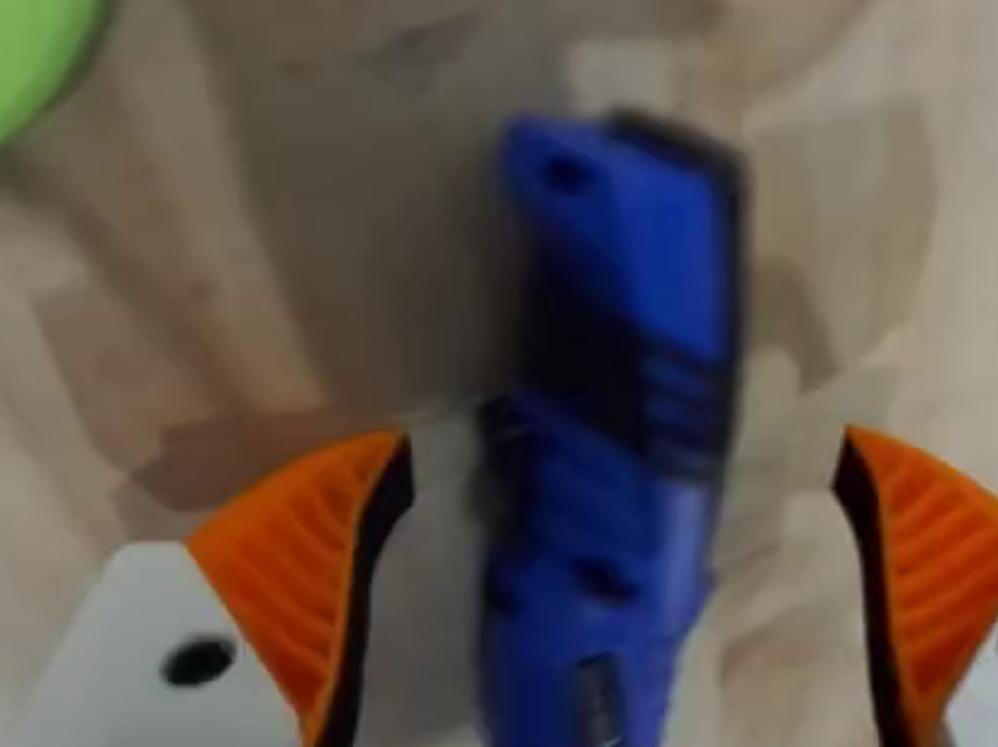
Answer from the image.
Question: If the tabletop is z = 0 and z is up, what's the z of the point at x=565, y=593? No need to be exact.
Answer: The point at x=565, y=593 is 4 cm above the tabletop.

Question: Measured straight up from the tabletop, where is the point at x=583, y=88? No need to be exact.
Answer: Measured up from the tabletop, the point at x=583, y=88 is at 0 cm.

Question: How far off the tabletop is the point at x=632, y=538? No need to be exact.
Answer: Relative to the tabletop, the height of the point at x=632, y=538 is 4 cm.

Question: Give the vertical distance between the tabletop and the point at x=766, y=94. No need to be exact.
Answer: Relative to the tabletop, the height of the point at x=766, y=94 is 0 cm.

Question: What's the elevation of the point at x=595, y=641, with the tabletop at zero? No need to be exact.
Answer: Relative to the tabletop, the height of the point at x=595, y=641 is 4 cm.

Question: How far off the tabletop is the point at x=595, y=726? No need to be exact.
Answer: Measured up from the tabletop, the point at x=595, y=726 is at 5 cm.

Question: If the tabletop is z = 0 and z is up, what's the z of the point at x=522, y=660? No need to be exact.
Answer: Measured up from the tabletop, the point at x=522, y=660 is at 4 cm.

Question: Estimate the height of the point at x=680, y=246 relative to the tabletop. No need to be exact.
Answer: Measured up from the tabletop, the point at x=680, y=246 is at 4 cm.

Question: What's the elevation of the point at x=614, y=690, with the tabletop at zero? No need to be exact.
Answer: Measured up from the tabletop, the point at x=614, y=690 is at 5 cm.

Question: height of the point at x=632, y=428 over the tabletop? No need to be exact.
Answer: Measured up from the tabletop, the point at x=632, y=428 is at 4 cm.

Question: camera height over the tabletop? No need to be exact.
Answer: The lens's height over the tabletop is 15 cm.

